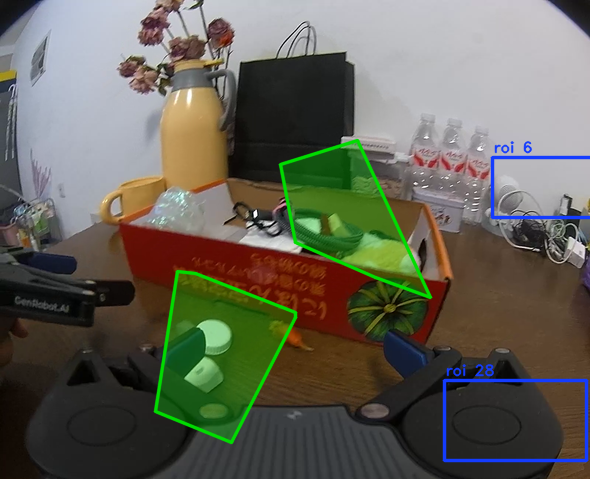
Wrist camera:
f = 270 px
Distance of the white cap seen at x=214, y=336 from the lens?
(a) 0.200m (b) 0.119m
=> a
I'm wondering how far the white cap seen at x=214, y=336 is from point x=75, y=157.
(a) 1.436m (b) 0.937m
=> a
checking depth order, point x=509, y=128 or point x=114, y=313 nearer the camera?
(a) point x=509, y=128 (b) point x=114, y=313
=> b
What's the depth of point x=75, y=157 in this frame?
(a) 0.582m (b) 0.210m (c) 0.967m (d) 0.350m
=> c
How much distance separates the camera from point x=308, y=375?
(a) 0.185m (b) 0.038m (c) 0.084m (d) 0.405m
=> a
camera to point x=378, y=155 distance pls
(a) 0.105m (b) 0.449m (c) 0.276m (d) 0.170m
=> b
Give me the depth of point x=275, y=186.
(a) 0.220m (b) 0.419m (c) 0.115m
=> b
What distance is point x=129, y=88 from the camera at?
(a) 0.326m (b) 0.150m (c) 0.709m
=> c
